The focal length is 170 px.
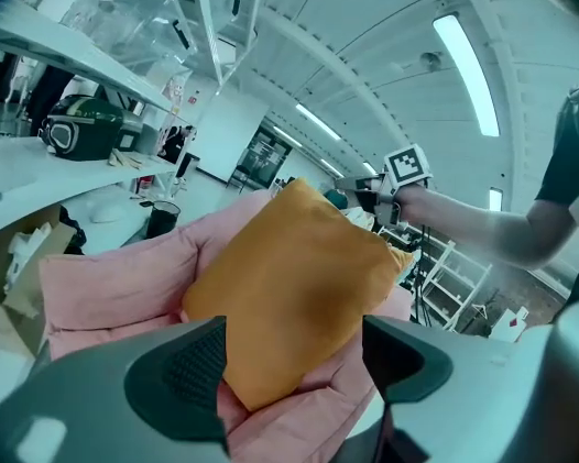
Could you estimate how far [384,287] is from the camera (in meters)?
0.253

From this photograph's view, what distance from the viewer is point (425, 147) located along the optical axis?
239.1 cm

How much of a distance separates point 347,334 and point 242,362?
208 mm

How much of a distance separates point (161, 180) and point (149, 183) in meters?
0.244

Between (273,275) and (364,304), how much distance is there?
17.0 centimetres

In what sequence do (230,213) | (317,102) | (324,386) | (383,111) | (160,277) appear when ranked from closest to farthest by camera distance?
(324,386) < (160,277) < (230,213) < (383,111) < (317,102)

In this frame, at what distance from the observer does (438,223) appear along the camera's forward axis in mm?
250

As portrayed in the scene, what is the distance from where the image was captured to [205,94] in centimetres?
113.4

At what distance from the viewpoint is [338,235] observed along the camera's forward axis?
29.6cm

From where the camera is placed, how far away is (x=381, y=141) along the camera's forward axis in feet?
10.528

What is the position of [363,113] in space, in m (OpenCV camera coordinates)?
(1.414, -2.331, 2.702)

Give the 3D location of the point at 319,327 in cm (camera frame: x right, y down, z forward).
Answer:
(5.1, 16.5, 25.8)

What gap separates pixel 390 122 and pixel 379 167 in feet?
8.065

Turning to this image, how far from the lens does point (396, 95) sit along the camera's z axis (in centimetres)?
176.8

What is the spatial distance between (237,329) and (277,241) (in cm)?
19.2

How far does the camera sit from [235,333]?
0.944 ft

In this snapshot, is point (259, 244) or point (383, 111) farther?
point (383, 111)

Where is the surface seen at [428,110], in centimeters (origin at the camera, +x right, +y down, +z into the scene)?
(193.1, -175.6, 160.1)

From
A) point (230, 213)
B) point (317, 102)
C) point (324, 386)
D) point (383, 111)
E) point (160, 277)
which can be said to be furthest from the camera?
point (317, 102)

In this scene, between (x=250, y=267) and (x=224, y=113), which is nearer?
(x=250, y=267)

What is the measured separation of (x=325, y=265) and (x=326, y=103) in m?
4.126

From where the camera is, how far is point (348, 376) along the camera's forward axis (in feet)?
0.785
